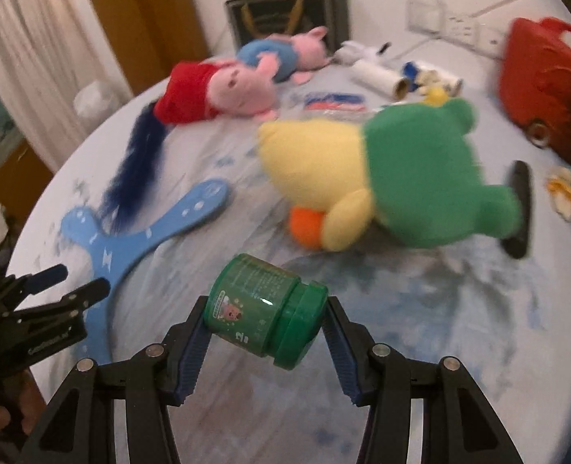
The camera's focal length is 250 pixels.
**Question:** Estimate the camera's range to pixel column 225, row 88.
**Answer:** 25.6 centimetres

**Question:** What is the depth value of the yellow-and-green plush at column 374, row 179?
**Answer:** 15.8 centimetres

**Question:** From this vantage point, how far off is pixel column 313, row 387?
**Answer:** 15.3 centimetres

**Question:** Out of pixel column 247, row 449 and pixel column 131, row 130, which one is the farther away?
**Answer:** pixel column 131, row 130

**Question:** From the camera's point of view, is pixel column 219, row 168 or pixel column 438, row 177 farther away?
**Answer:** pixel column 219, row 168

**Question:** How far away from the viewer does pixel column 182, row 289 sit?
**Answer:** 20.7 centimetres

